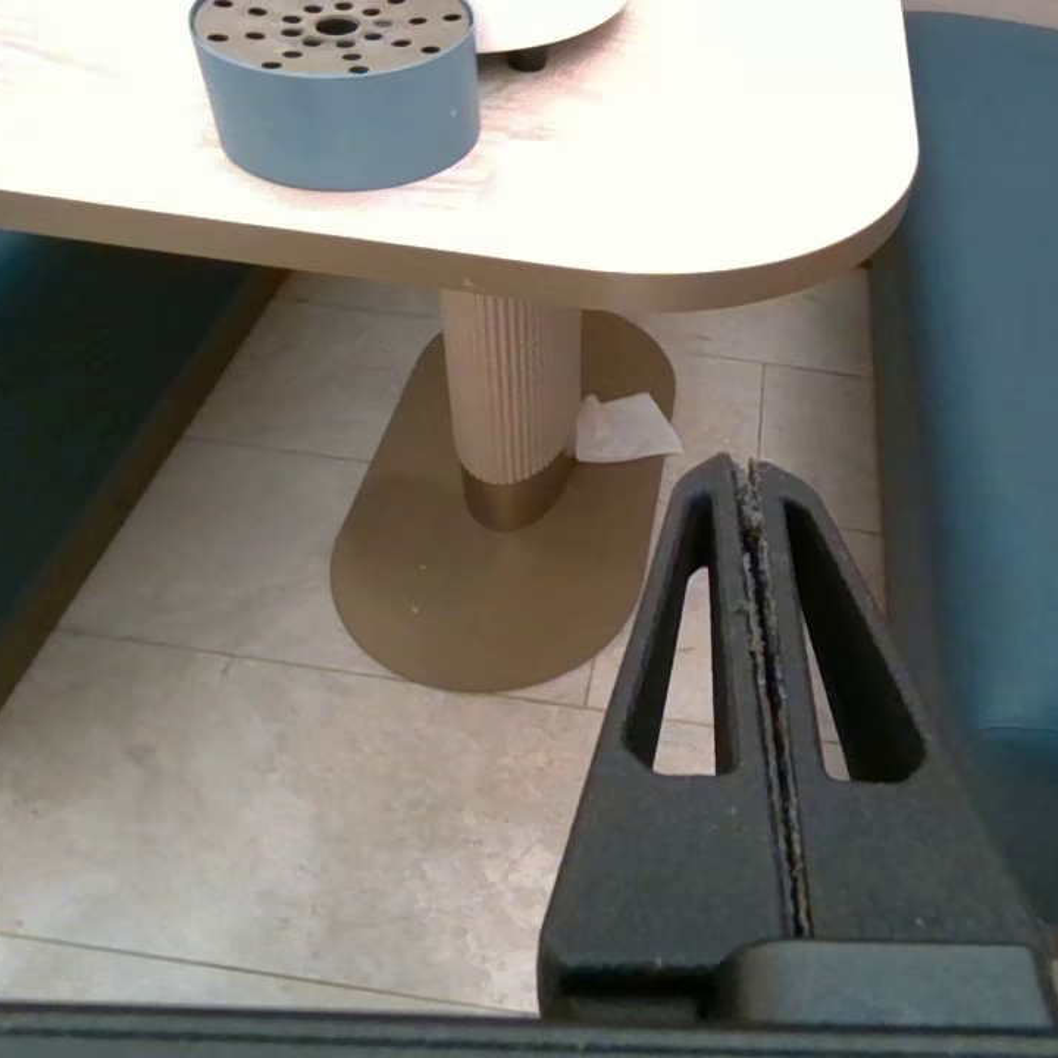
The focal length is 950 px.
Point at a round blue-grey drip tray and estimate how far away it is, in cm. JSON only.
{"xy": [346, 75], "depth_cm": 37.5}
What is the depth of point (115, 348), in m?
1.075
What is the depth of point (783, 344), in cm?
155.1
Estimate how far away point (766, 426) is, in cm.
142.7
